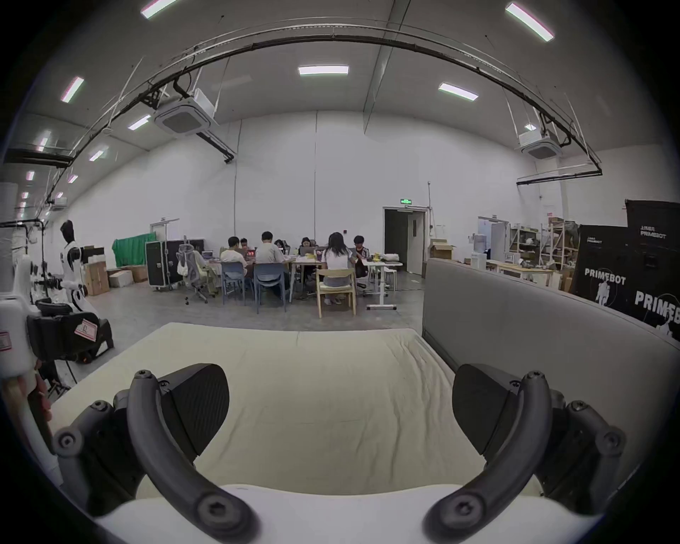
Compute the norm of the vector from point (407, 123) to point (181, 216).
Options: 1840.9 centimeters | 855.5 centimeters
855.5 centimeters

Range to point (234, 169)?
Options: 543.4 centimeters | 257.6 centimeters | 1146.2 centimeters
543.4 centimeters

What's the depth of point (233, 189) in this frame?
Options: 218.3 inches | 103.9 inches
218.3 inches

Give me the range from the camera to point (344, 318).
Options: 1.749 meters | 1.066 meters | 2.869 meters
2.869 meters

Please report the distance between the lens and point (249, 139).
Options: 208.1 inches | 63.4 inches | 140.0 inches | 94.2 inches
208.1 inches

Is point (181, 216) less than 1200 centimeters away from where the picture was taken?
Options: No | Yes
Yes

